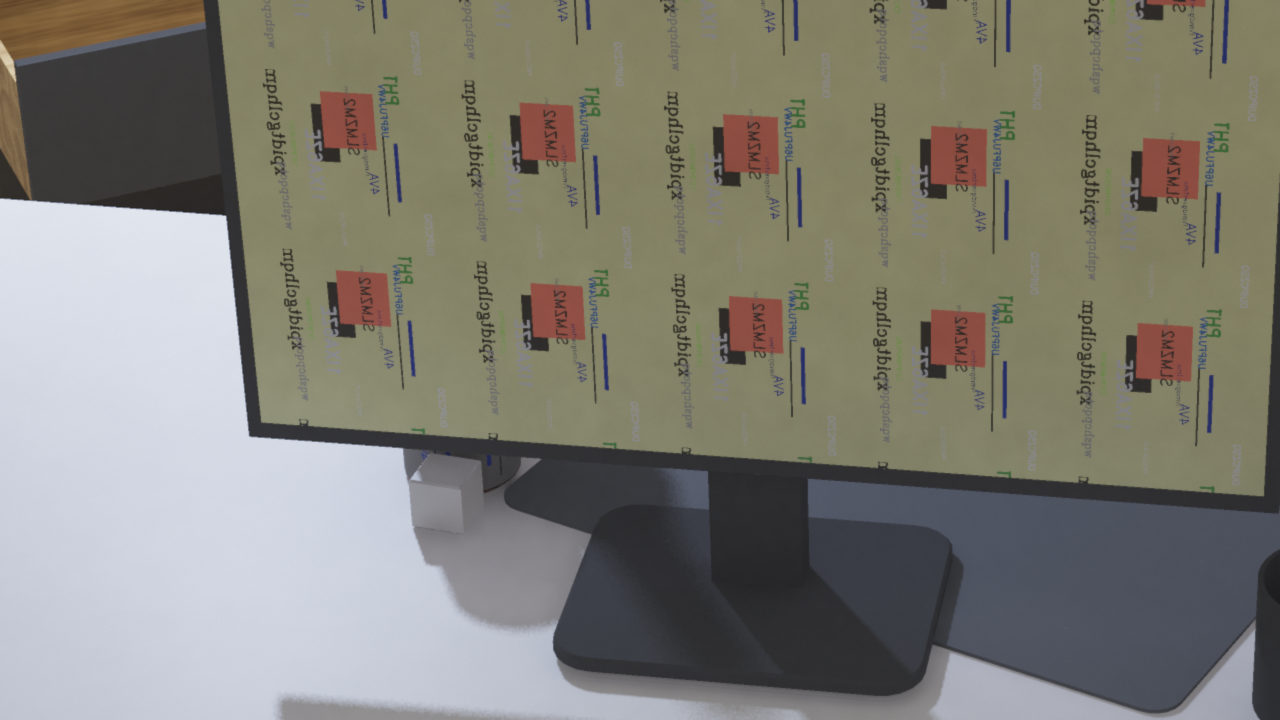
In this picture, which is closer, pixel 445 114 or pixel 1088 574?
pixel 445 114

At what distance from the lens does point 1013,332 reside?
220.5 centimetres

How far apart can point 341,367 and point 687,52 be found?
0.306 meters

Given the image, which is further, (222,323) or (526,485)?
(222,323)

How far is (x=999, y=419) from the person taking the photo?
2.236 m

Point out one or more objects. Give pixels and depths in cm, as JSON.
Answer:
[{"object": "cube", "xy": [446, 493], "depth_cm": 240.9}]

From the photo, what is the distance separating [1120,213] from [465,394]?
0.406 m

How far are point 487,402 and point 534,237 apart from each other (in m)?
0.118

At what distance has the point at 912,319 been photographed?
2214 millimetres

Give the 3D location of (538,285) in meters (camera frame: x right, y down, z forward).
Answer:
(-0.058, -0.043, 2.252)

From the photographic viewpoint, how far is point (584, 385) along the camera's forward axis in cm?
228.0

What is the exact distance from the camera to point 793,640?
228.8 centimetres

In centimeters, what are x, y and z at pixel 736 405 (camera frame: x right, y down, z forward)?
(5.6, 2.6, 226.6)

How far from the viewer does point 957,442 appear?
2.249 metres

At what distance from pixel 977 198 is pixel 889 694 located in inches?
11.66

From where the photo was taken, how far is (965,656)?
7.510ft

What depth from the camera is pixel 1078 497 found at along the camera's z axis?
2.252 meters

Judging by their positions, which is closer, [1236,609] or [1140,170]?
[1140,170]
